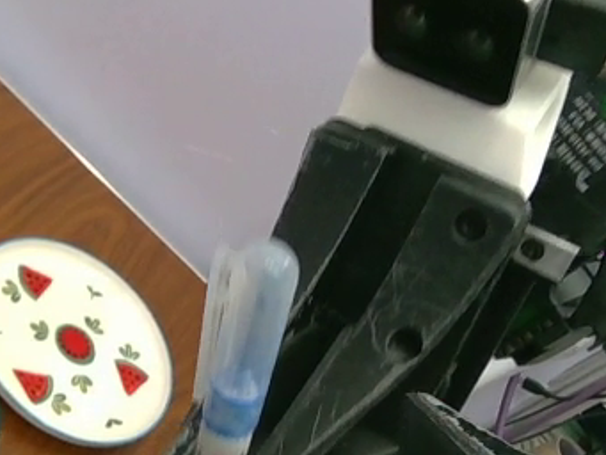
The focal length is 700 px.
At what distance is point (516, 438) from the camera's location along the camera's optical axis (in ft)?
2.78

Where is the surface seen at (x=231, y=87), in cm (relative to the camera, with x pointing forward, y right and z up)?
(79.8, -8.2, 15.7)

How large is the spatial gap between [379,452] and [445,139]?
0.09 m

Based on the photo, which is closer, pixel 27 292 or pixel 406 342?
pixel 406 342

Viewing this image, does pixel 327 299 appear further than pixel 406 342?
Yes

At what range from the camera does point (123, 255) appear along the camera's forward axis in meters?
0.73

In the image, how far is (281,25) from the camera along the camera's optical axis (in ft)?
2.51

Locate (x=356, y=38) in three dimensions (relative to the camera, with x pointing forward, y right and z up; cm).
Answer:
(75.6, 5.4, 19.7)

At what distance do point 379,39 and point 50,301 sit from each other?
0.48 m

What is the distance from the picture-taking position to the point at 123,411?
1.891 feet

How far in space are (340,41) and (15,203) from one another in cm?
37.6

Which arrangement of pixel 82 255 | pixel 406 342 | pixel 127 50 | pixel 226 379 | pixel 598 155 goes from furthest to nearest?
1. pixel 127 50
2. pixel 82 255
3. pixel 598 155
4. pixel 406 342
5. pixel 226 379

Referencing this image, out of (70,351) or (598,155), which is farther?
(70,351)

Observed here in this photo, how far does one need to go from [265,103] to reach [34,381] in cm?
41.4

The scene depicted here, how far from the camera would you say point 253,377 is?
13.0cm

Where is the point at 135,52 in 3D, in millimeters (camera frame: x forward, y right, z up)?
(802, -193, 201)

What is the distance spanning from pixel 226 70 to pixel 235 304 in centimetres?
70.1

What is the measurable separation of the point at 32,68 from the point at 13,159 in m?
0.19

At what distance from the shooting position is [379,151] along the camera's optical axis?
18.4 cm

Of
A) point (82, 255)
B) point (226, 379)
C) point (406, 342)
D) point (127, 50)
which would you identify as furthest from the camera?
point (127, 50)

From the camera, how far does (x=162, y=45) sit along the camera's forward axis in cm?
79.3

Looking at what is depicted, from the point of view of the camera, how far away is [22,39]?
81.9cm

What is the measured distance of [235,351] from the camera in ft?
0.41
